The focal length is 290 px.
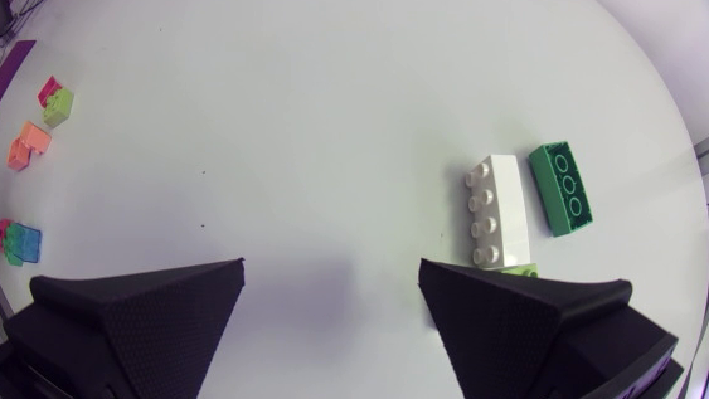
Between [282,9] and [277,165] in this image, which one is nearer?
[277,165]

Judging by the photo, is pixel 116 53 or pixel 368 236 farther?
pixel 116 53

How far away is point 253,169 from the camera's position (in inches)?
6.67

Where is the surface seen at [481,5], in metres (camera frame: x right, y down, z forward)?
(0.140, -0.205, 0.233)

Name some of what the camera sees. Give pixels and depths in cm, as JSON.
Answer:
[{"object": "long white brick", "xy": [495, 210], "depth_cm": 14.5}, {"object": "long green brick", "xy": [563, 186], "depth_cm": 16.0}]

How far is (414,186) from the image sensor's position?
0.174 meters

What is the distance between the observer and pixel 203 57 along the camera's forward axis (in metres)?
0.191

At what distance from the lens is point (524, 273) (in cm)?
14.5

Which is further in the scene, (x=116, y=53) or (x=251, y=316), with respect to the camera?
(x=116, y=53)

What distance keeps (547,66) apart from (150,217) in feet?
1.206

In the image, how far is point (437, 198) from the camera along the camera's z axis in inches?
6.81

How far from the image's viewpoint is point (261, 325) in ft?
0.479

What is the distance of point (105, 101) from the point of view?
17.6cm

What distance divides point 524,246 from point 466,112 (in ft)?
0.343

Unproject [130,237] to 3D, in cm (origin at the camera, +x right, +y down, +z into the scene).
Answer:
(-15.2, 2.7, 15.1)

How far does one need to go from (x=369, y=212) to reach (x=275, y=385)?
11.9 centimetres

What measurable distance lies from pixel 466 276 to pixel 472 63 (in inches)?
7.64

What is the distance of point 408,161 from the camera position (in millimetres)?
178
